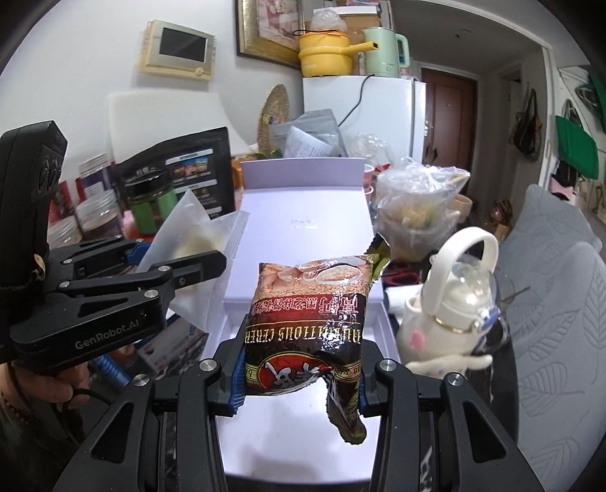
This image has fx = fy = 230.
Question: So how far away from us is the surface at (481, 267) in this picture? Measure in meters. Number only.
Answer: 0.172

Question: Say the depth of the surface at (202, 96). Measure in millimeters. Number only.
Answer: 481

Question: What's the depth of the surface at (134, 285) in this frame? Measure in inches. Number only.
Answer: 3.7

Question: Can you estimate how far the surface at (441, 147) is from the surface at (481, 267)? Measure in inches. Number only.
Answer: 148.0

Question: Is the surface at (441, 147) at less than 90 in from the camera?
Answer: no

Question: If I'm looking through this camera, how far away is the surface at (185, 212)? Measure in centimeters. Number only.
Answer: 16.8

